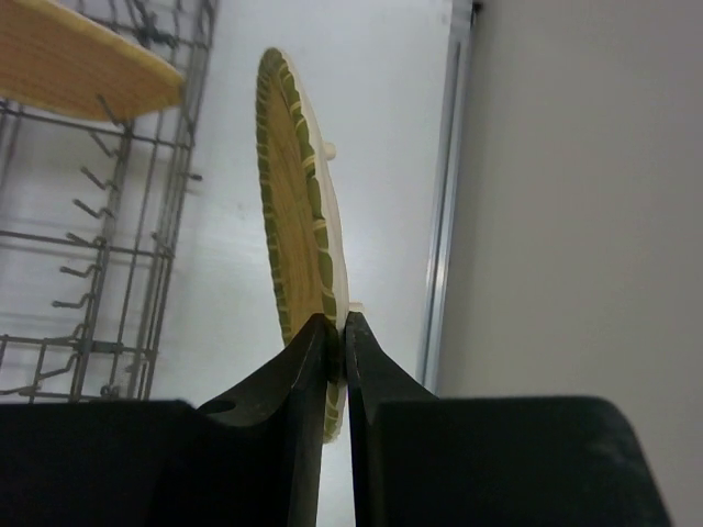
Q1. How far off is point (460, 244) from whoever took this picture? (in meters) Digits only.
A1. 0.560

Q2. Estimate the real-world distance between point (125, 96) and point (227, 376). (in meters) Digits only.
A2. 0.274

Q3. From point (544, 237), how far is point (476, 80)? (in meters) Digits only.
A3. 0.281

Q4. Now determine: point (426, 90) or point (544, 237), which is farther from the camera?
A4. point (426, 90)

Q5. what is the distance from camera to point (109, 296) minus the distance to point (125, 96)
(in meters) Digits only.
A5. 0.097

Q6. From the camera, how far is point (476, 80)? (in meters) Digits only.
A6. 0.591

